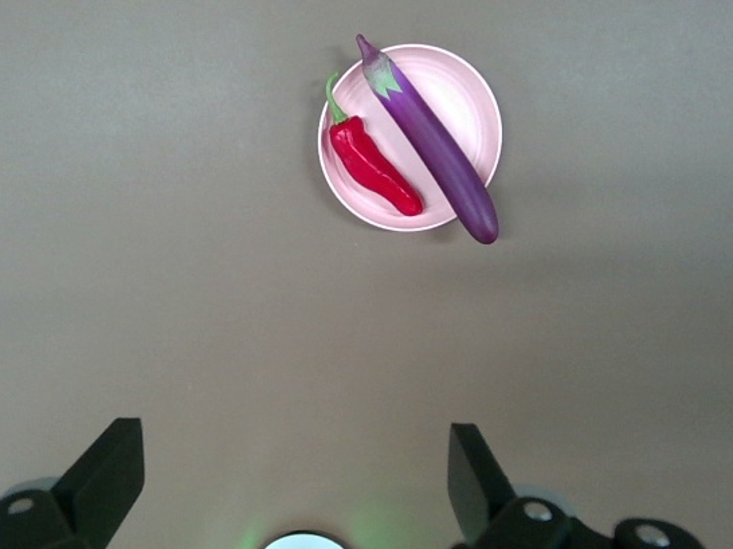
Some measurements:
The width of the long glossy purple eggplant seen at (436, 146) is 0.036 meters.
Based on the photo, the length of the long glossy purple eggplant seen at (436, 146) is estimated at 0.250 meters.
